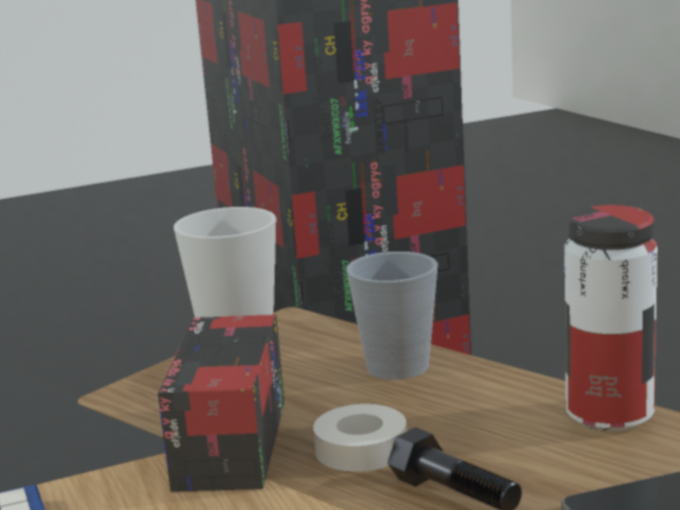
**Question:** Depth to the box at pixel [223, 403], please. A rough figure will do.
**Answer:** 81 cm.

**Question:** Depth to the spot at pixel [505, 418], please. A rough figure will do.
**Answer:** 90 cm.

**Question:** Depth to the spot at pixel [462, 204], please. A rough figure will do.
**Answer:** 268 cm.

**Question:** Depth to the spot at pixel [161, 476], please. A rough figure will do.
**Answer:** 86 cm.

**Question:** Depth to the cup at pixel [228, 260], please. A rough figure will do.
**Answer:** 99 cm.

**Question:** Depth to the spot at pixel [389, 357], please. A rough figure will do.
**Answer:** 97 cm.

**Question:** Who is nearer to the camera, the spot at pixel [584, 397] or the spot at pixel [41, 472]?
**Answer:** The spot at pixel [584, 397].

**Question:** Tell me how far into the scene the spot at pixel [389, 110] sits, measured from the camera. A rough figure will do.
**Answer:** 255 cm.

